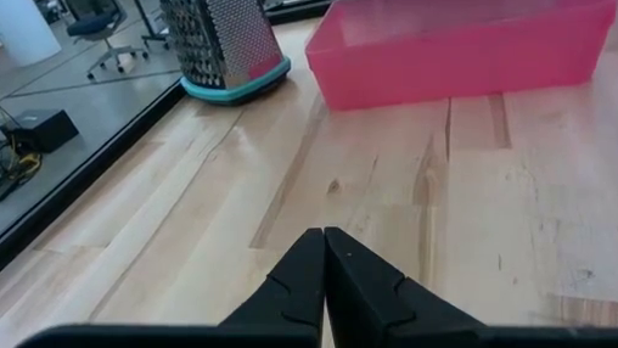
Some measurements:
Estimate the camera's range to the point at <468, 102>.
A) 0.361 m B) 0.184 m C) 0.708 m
A
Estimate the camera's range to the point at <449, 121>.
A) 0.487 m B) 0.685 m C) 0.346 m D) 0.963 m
C
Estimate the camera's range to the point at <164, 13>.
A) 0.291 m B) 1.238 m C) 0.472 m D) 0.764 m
C
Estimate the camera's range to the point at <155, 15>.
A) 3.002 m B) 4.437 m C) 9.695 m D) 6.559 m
B
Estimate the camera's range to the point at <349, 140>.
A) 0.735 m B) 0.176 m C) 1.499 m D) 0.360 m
D
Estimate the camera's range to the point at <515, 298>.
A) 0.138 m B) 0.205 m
B
